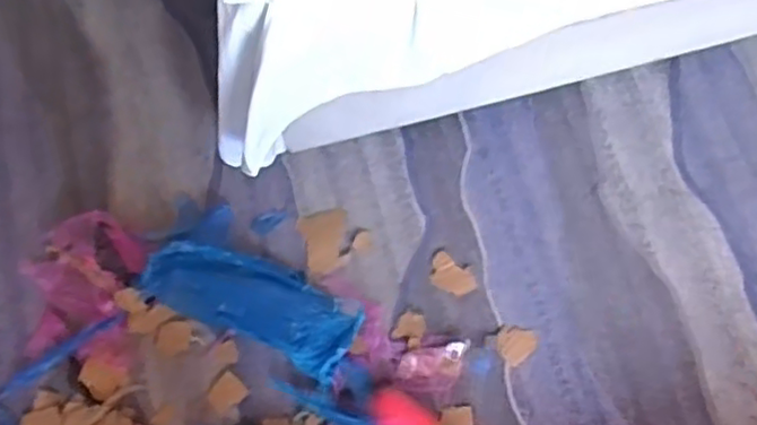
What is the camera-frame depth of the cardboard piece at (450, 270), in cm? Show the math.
Edge pixels: (432, 259), (475, 288)
True size across the view ≈ 9.1 cm
Size in pixels = √((475 - 432)² + (288 - 259)²) = 52 px
Focal length ≈ 740 px
Depth = focal length · true size / size in pixels = 740 · 9.1 / 52 = 129.5 cm
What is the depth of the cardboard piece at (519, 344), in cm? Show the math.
Edge pixels: (495, 343), (537, 343)
True size across the view ≈ 7.1 cm
Size in pixels = 537 - 495 = 42 px
Depth = focal length · true size / size in pixels = 740 · 7.1 / 42 = 125.1 cm
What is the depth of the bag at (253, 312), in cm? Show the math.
Edge pixels: (153, 252), (348, 350)
True size across the view ≈ 35.9 cm
Size in pixels = √((348 - 153)² + (350 - 252)²) = 218 px
Depth = focal length · true size / size in pixels = 740 · 35.9 / 218 = 121.9 cm
